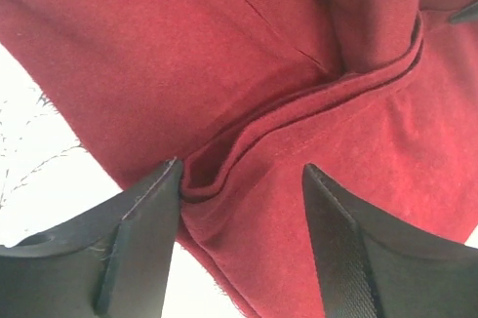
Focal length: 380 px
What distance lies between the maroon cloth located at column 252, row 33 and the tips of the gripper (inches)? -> 2.2 inches
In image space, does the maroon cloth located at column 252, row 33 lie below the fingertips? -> no
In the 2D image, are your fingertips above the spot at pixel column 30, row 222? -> yes
